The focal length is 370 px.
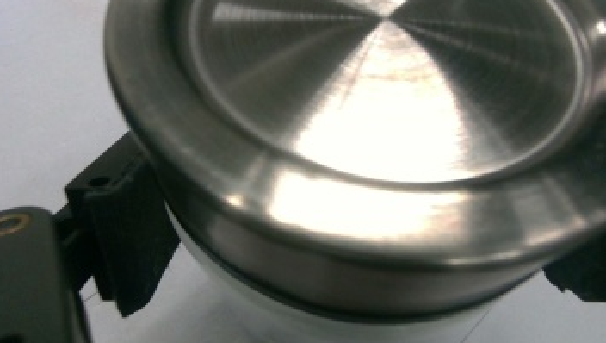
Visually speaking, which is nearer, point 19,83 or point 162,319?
point 162,319

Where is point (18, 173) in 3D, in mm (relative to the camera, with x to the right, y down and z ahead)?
(-116, 1, 155)

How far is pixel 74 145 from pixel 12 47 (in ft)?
0.239

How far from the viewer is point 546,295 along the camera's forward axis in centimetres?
13.1

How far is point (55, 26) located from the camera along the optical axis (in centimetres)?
19.7

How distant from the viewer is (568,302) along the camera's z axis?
0.130 meters

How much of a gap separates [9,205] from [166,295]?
0.074m

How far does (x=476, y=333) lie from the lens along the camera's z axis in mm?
125

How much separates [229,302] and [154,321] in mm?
26

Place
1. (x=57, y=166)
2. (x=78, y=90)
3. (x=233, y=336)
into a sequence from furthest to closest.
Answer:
(x=78, y=90) → (x=57, y=166) → (x=233, y=336)

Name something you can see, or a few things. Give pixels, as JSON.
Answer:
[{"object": "jar", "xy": [386, 99]}]

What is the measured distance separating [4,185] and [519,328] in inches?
7.93

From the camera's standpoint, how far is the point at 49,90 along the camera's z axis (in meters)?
0.176

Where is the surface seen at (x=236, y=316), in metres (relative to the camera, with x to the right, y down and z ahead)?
(-0.022, 0.049, 0.127)

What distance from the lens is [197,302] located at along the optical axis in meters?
0.131

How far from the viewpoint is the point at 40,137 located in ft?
0.537

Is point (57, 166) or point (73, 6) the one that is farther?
point (73, 6)

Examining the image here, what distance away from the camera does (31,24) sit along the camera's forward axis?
19.6 cm
